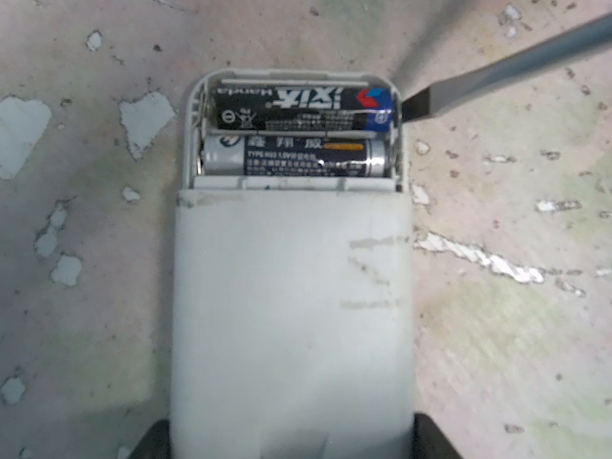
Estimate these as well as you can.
The sideways and vertical offset from the gripper's axis to the black battery @ (277,109) is 0.00 meters left and 0.06 meters up.
For the fingertips to be even with the black battery @ (277,109), the arm must advance 0.03 meters.
